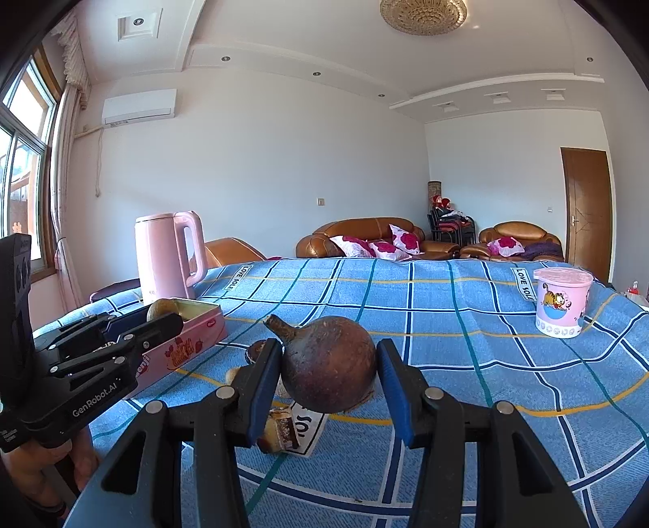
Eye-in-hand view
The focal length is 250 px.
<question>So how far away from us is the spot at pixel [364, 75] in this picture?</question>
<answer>about 2.460 metres</answer>
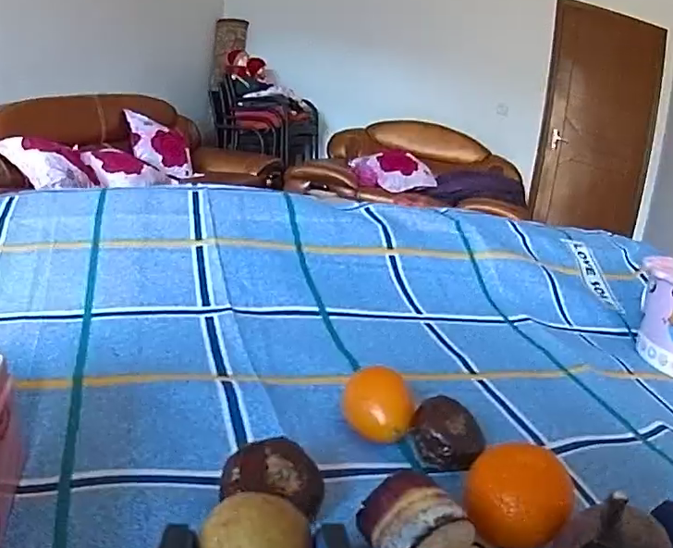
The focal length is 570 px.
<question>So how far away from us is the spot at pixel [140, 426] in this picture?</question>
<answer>about 0.239 metres</answer>
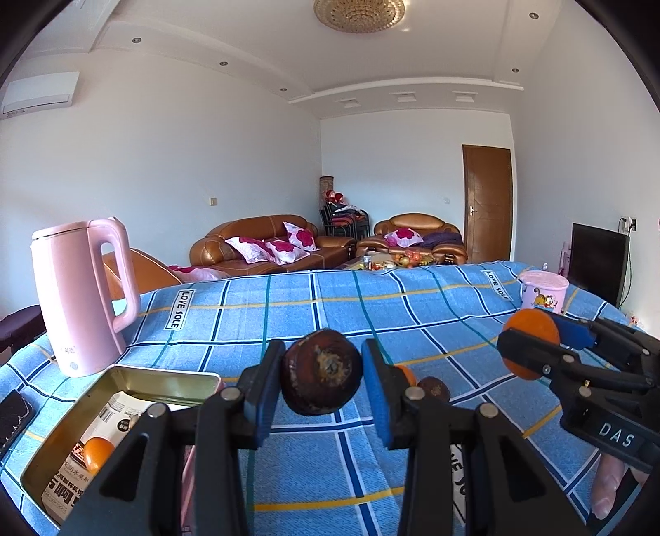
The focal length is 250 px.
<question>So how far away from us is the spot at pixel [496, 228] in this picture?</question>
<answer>about 3.452 metres</answer>
